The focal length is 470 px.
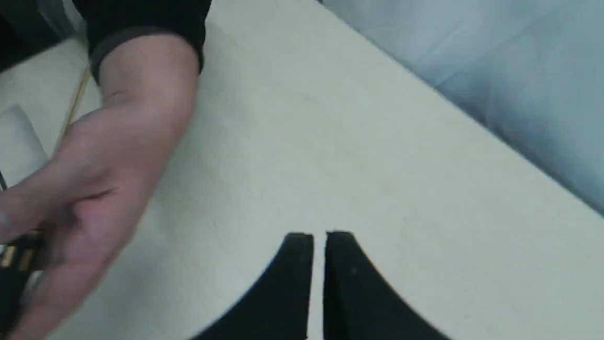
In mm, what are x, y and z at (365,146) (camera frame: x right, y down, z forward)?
(69, -25, 504)

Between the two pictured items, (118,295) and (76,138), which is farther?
(118,295)

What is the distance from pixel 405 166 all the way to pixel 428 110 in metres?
0.087

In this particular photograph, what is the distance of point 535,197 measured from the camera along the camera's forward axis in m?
0.480

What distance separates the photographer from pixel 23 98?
514 millimetres

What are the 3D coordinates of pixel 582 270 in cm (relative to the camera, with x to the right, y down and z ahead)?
(26.5, 9.5, 43.8)

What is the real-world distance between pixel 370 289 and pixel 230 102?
18.15 inches

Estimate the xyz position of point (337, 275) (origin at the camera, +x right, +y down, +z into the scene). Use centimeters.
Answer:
(0.7, 2.1, 9.2)

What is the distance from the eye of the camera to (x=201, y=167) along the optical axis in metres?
0.478

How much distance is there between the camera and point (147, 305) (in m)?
0.401

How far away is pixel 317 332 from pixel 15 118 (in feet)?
1.259

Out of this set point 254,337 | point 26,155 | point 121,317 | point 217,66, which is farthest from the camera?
point 217,66

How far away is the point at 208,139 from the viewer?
49.8cm

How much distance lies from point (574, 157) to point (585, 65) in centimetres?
11.1

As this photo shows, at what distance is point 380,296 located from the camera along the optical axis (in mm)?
84

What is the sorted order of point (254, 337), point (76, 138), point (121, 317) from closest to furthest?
point (254, 337)
point (76, 138)
point (121, 317)

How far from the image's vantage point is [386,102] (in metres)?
0.540

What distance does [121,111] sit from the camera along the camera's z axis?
0.263 m

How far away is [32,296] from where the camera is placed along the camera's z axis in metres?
0.231

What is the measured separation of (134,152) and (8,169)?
0.282m

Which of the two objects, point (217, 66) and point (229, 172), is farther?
point (217, 66)

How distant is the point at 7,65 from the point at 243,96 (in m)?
0.274

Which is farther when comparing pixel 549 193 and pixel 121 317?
pixel 549 193
